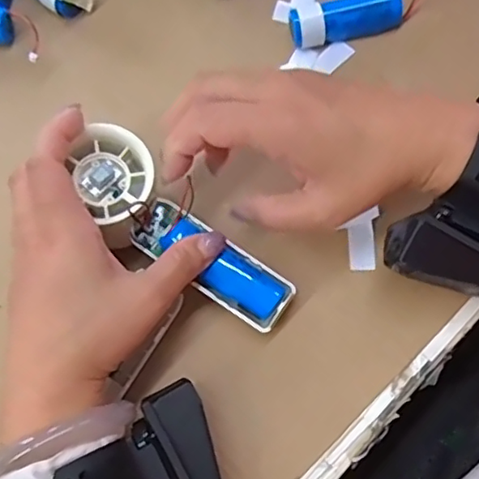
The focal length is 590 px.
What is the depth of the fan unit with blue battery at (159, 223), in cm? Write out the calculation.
Edge pixels: (73, 143), (270, 331)
Physical span ≈ 15.2 cm
Apparent span = √((270 - 73)² + (331 - 143)²) = 272 px
Distance from the camera = focal length · physical span / apparent span = 590 · 15.2 / 272 = 33.0 cm
